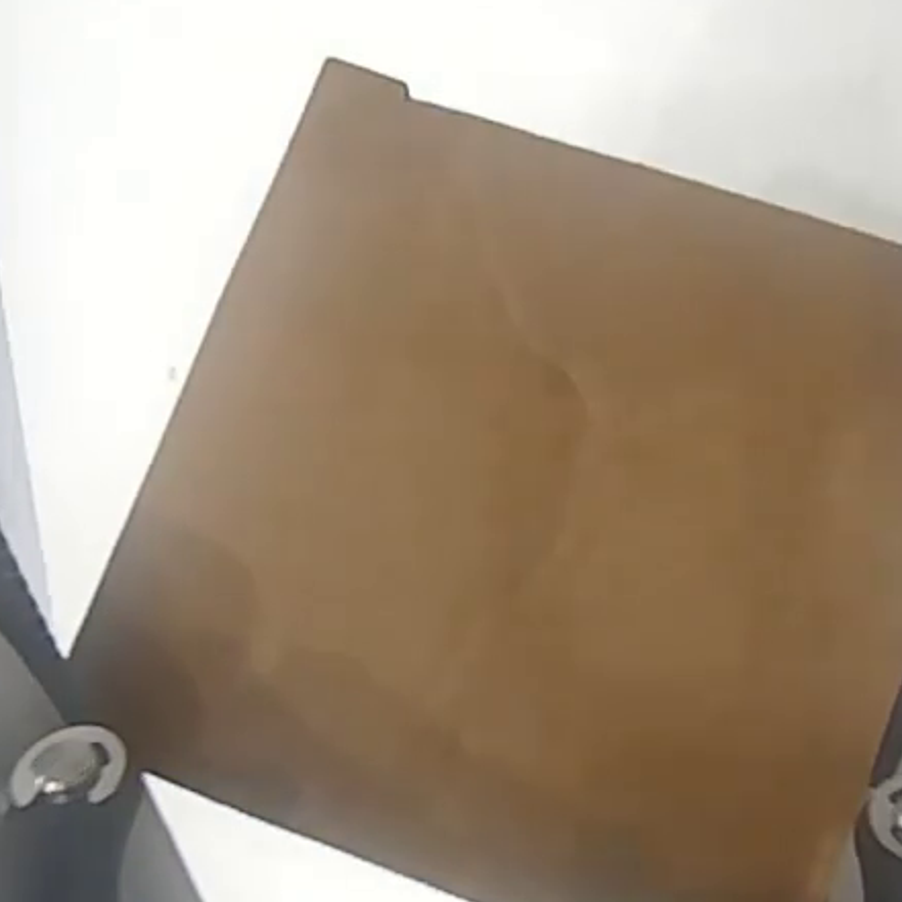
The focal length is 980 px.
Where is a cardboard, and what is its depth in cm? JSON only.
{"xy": [528, 551], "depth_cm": 10.3}
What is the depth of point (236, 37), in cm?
32.6
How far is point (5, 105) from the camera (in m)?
0.458
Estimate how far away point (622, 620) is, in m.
0.101
